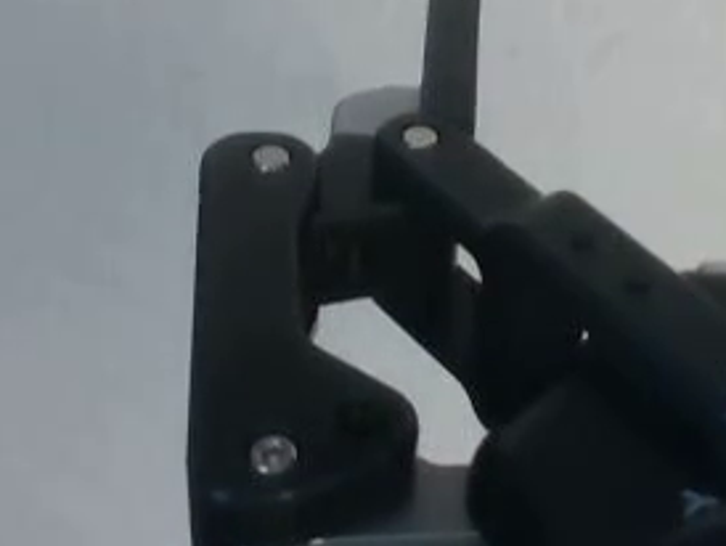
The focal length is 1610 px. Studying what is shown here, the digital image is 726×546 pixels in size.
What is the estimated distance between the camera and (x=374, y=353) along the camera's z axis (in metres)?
0.605

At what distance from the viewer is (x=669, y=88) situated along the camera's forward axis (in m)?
0.526

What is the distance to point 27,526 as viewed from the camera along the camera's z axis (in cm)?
69.4

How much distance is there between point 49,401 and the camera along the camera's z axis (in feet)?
2.120

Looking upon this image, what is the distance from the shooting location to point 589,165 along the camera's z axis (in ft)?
1.800

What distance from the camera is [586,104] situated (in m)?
0.533

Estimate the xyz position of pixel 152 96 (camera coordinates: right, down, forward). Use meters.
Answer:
(-0.070, -0.059, 0.551)

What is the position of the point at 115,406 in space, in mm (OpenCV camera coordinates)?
(-95, 52, 644)

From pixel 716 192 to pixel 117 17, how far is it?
8.20 inches

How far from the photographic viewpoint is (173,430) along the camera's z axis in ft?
2.130

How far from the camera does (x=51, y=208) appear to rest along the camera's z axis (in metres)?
0.586

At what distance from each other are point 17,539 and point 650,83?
342 mm

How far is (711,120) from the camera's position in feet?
1.742

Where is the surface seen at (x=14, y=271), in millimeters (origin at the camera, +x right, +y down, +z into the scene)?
(-125, -1, 606)
